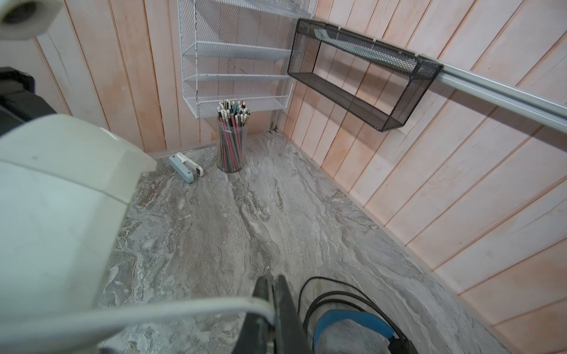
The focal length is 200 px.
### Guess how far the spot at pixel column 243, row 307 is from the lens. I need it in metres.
0.07 m from the camera.

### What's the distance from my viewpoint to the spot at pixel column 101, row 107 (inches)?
Roughly 21 in from the viewpoint.

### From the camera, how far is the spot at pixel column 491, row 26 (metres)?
The depth is 0.37 m.

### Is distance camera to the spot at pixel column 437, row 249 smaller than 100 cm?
yes

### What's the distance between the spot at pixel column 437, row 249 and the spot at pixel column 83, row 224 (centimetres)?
Looks like 69 cm.

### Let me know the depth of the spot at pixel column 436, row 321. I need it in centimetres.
It's about 42 cm away.

